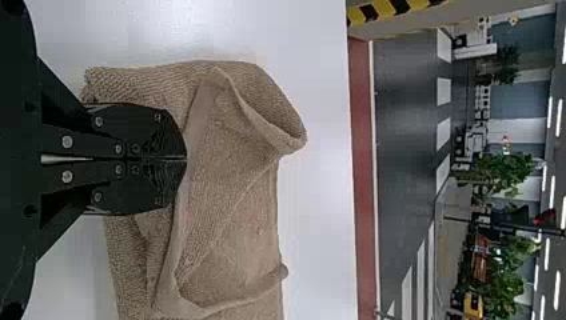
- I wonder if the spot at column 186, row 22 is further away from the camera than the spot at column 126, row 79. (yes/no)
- yes
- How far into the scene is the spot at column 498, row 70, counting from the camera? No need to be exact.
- 1137 centimeters
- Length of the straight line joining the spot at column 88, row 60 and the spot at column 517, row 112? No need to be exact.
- 1482 centimeters
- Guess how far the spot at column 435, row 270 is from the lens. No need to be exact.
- 610 centimeters
